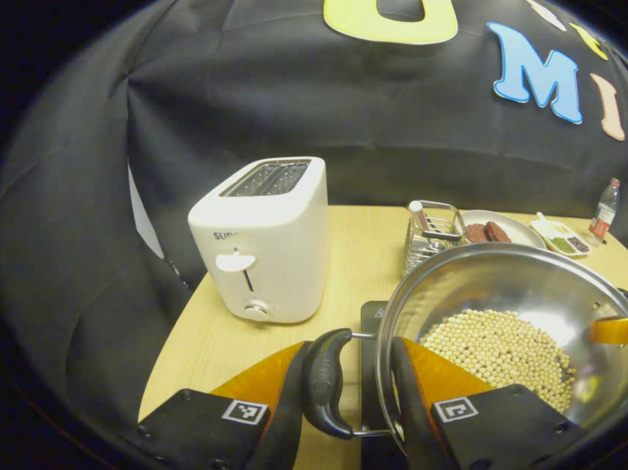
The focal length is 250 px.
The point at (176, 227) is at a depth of 0.69 m.
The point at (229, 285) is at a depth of 0.25 m.
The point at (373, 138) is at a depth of 0.47 m.
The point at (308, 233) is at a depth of 0.24 m.
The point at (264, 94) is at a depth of 0.43 m.
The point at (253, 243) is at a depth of 0.21 m.
